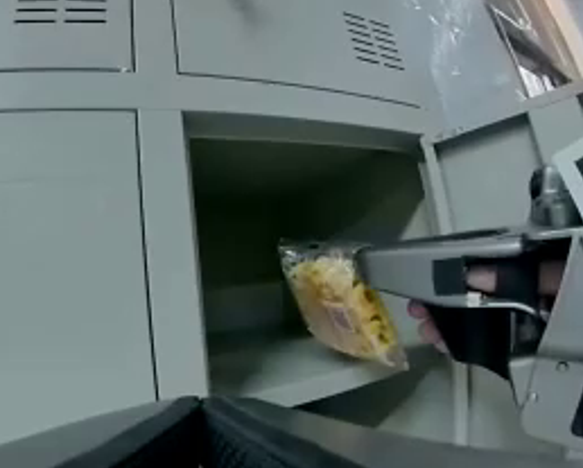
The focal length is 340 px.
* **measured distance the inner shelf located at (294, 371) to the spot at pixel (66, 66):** 0.312 m
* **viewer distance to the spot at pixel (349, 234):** 0.514 m
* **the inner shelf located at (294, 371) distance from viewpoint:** 0.313 m
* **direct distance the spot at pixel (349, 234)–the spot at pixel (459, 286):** 0.332 m
